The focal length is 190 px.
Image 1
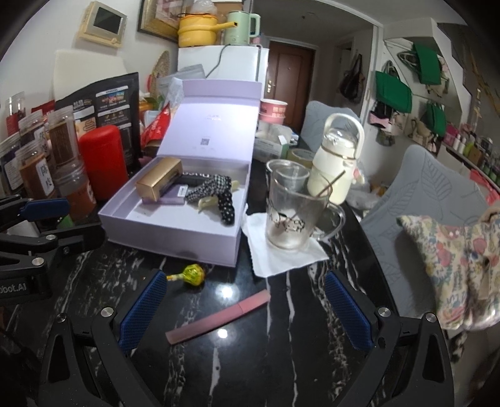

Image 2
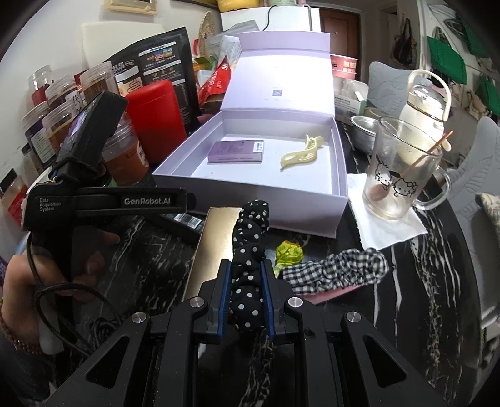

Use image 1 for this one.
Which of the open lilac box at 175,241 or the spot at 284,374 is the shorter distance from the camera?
The spot at 284,374.
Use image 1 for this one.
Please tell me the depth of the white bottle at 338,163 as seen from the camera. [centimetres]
33.6 centimeters.
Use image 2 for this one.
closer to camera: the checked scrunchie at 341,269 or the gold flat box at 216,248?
The checked scrunchie.
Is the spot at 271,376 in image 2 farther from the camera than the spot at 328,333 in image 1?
No.
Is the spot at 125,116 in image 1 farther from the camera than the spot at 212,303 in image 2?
Yes.
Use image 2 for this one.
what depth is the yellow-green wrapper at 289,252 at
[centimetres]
16.6 centimeters.
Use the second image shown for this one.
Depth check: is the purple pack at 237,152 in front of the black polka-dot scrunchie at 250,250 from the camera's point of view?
No.
